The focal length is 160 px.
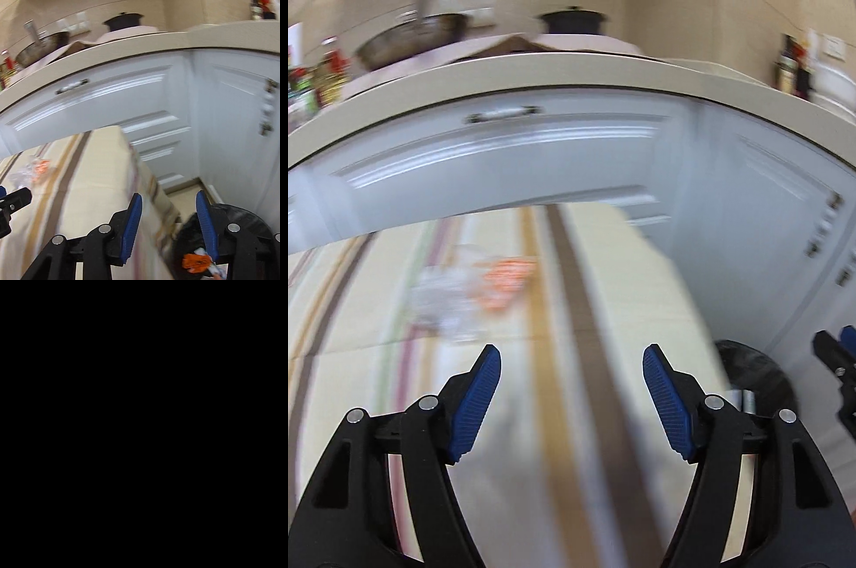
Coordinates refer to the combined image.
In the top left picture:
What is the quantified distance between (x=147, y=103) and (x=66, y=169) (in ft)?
1.258

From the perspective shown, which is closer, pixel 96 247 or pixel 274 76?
pixel 96 247

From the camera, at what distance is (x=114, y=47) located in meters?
0.450

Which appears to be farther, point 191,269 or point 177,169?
point 177,169

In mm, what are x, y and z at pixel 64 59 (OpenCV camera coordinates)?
(-247, -255, 434)

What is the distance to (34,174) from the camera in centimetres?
25.4

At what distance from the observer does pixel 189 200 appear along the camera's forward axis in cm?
81.7

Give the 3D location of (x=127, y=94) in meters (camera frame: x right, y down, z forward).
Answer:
(-0.045, -0.157, 0.553)

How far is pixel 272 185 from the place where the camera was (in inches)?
10.99

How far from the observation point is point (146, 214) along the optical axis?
0.284m

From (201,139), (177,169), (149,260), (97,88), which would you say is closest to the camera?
(149,260)

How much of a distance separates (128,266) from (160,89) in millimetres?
535

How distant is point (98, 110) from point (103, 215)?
1.428 ft

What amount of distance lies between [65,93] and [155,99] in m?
0.321

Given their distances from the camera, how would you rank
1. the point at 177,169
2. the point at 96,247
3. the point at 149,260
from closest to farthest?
the point at 96,247, the point at 149,260, the point at 177,169

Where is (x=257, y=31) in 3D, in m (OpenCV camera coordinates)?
(0.194, -0.206, 0.187)

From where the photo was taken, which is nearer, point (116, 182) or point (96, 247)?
point (96, 247)

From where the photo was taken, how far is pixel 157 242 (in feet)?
0.954

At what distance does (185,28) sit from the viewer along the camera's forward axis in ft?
2.245

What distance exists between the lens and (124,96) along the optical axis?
0.553 meters

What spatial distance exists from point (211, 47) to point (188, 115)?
0.300 meters

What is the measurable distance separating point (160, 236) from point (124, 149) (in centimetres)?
20.2

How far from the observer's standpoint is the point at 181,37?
1.507 ft
